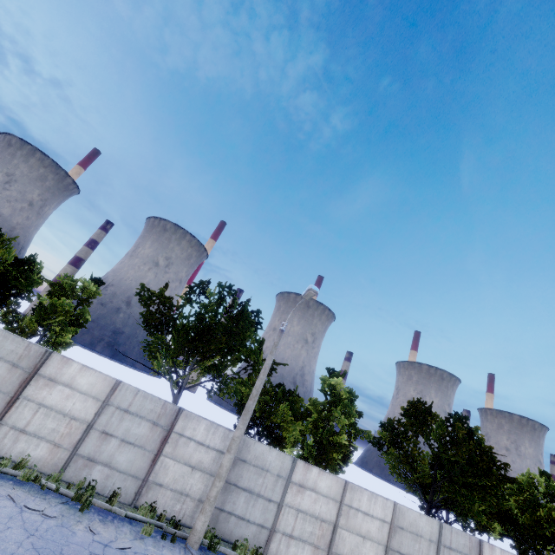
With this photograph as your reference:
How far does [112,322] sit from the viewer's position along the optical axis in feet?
244

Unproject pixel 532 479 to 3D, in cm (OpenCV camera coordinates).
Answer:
(3046, 2404, 3309)

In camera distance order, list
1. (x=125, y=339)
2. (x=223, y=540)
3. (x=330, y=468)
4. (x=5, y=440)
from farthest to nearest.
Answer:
(x=125, y=339) → (x=330, y=468) → (x=223, y=540) → (x=5, y=440)

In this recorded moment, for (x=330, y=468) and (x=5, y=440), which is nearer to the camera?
(x=5, y=440)

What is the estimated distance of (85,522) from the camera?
8719 mm

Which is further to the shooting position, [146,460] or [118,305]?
[118,305]

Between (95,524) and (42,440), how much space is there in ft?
12.9

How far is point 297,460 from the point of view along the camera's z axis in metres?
13.0

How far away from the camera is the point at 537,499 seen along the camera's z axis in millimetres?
21344

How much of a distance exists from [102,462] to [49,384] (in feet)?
12.2

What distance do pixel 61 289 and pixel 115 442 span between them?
10.0 meters

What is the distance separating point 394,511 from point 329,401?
18.4 ft

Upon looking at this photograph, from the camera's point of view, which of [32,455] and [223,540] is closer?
[32,455]

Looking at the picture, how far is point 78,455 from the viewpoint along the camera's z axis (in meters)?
10.6

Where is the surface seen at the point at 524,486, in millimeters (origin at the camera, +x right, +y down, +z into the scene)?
(28756, 24308, 32344)

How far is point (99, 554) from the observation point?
304 inches

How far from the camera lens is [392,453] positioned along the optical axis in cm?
2072

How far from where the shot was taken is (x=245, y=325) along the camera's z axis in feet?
54.7

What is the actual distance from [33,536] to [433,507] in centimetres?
2156

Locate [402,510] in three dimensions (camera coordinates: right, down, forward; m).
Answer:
(6.25, 11.62, 13.85)

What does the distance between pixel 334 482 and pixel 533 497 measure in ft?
65.9

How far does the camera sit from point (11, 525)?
24.1ft

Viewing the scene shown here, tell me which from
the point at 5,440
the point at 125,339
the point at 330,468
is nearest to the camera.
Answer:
the point at 5,440
